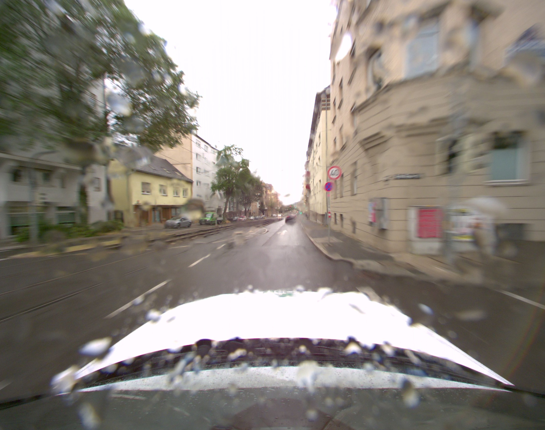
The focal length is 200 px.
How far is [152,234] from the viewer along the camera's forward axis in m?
16.0

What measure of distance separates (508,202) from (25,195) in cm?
2643

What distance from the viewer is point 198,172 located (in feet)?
132

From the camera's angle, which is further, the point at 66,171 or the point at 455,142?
the point at 66,171

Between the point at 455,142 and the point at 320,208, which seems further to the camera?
the point at 320,208

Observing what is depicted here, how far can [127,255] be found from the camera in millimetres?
7794

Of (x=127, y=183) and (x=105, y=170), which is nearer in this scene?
(x=105, y=170)

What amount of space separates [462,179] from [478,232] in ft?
5.48

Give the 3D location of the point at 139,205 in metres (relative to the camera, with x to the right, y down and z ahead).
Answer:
(-17.22, -1.07, 25.60)

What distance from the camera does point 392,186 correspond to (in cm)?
655

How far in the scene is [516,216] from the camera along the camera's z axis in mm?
6243

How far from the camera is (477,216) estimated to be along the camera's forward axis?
5.98 m

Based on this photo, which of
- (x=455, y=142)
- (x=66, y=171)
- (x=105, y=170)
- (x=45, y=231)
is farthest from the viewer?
(x=105, y=170)

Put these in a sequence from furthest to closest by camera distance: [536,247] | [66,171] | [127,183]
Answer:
1. [127,183]
2. [66,171]
3. [536,247]

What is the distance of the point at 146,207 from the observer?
2689cm

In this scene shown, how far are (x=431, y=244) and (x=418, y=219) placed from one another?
32.9 inches

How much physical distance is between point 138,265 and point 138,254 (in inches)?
90.7

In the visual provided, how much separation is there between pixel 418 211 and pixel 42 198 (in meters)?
24.1

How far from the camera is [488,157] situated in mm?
6544

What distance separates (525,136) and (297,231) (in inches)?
514

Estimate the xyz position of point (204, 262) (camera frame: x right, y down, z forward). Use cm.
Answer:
(-239, 159, 677)

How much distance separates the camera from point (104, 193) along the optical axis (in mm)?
21163

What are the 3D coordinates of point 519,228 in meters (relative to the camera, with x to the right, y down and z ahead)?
(7.57, 0.45, 6.36)
